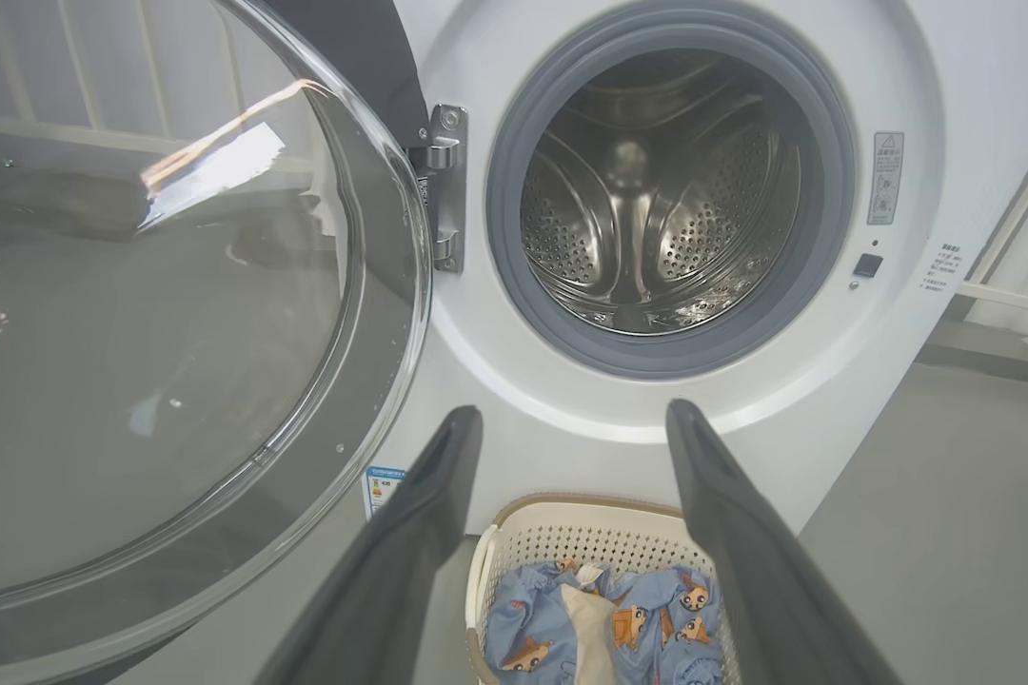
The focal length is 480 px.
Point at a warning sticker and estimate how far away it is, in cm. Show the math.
Position in the image: (889, 141)
Opposite edges: (882, 224), (890, 132)
Size in pixels = √((890 − 882)² + (224 − 132)²) = 92 px
Real size ≈ 7.9 cm
Distance = focal length × real size / size in pixels = 480 × 7.9 / 92 = 41.2 cm
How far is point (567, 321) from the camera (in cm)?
48.5
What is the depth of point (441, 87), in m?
0.351
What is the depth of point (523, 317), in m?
0.464
